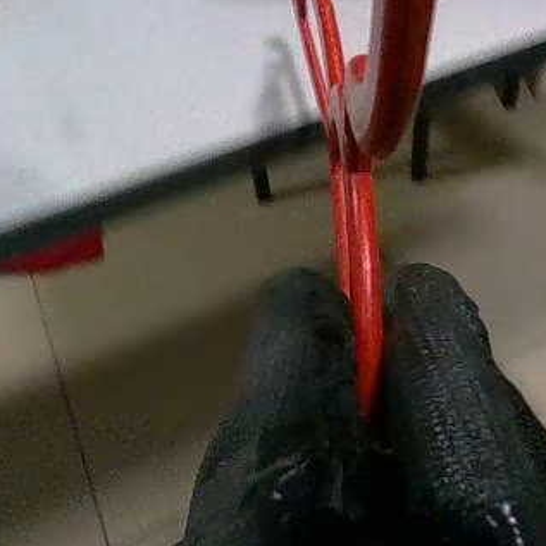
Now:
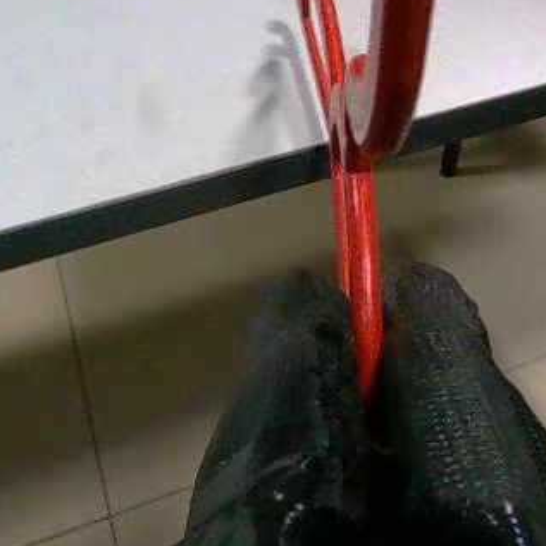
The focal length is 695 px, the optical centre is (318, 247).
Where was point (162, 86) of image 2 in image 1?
[84, 108]
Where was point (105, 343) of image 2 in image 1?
[93, 379]
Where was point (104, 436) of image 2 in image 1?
[98, 472]
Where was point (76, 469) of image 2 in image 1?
[73, 507]
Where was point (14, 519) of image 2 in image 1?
out of view
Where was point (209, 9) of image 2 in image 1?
[129, 32]
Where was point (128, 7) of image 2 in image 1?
[52, 37]
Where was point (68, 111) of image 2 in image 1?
out of view
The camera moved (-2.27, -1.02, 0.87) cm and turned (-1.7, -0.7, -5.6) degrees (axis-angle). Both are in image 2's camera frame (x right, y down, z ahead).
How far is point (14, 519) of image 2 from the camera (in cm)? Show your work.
In image 1: out of view, so can't triangulate
Depth ≈ 85.8 cm
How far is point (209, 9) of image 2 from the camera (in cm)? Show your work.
In image 1: (129, 32)
Lens distortion: small
With the camera's turn undone = (129, 32) rotated by (1.7, 0.7, 5.6) degrees = (159, -7)
Parallax in x = 159 - 209 = -50 px
Pixels from centre = 159 - 318 = -159 px
Depth = (focal length * move right - pixels from centre * move ahead) / parallax = (695 * (-2.27) - (-159) * 0.87) / (-50) = (-1577.65 - (-138.33)) / (-50) = -1439.32 / (-50) = 28.8 cm
